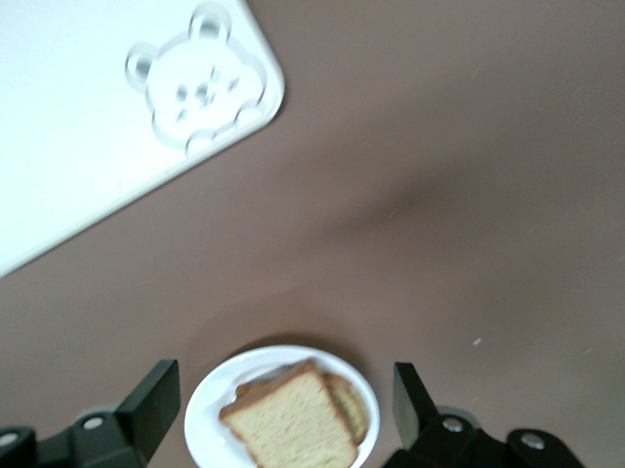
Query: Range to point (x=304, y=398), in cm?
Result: 40.2
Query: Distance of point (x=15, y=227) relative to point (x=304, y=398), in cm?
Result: 34.4
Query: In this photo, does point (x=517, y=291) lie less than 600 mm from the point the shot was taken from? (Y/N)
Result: Y.
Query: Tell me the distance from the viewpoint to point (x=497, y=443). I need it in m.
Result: 0.105
